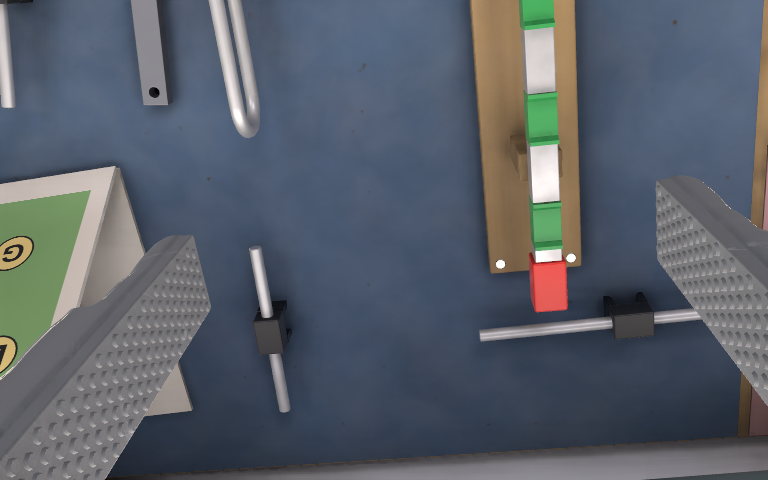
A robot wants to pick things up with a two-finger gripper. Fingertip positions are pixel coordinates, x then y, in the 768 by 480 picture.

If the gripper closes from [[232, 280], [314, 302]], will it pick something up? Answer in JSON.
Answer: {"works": true}

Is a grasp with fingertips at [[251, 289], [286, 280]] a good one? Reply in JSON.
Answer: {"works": true}

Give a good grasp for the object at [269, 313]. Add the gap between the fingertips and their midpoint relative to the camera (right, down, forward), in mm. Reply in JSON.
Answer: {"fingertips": [[248, 291], [290, 288]], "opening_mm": 30, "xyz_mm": [-79, 34, 506]}

